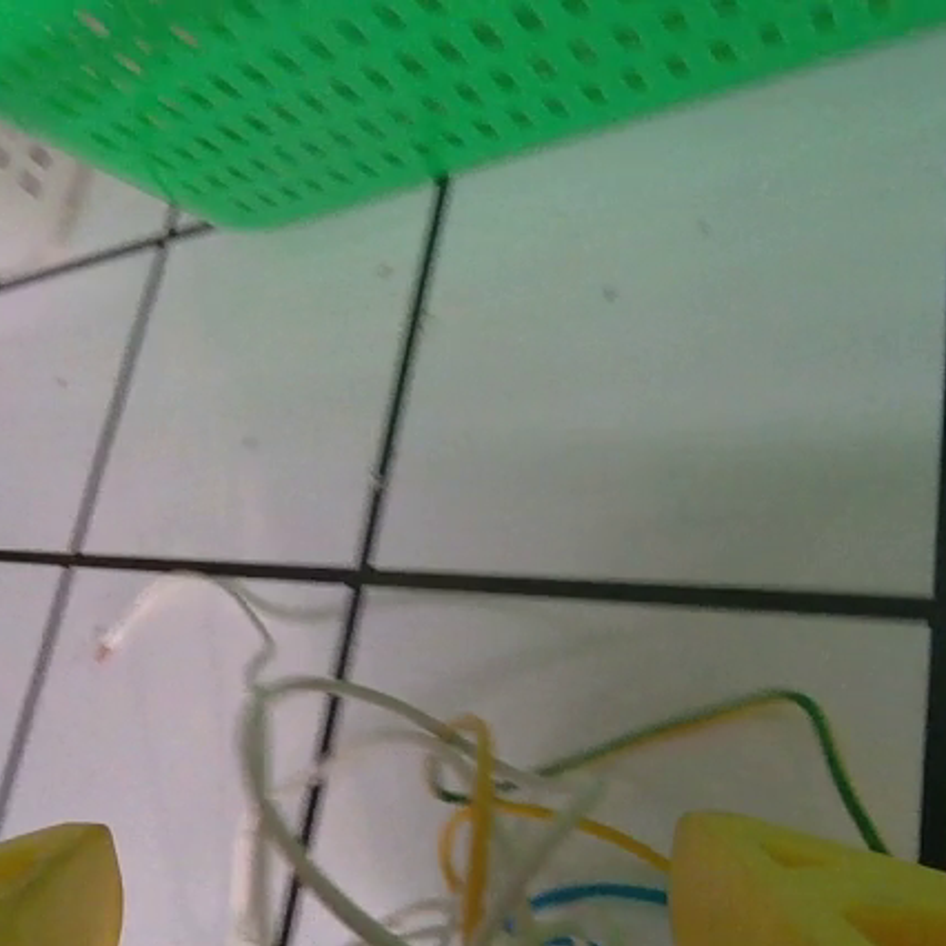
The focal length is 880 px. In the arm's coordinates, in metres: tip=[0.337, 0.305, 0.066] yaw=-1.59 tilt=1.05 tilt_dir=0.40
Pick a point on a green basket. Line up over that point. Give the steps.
Green basket: pixel (254, 112)
Going straight down, the gripper lands at: (589, 892)
Gap right in the picture ~ -0.027 m
Gap up in the picture ~ 0.136 m
Picture right, in the arm's axes = (cos(yaw), sin(yaw)) = (cos(-1.59), sin(-1.59)) = (-0.019, -1.000)
Picture up, in the arm's axes = (-sin(yaw), cos(yaw)) = (1.000, -0.019)
Move = gap right * picture right + gap up * picture up = -0.027 * (-0.019, -1.000) + 0.136 * (1.000, -0.019) = (0.137, 0.024) m
Target = tip + move = (0.337, 0.305) + (0.137, 0.024) = (0.474, 0.329) m
Length of the move = sqrt(0.137**2 + 0.024**2) = 0.139 m
Lined up before moving (within 0.02 m)? 0.139 >= 0.02, so no
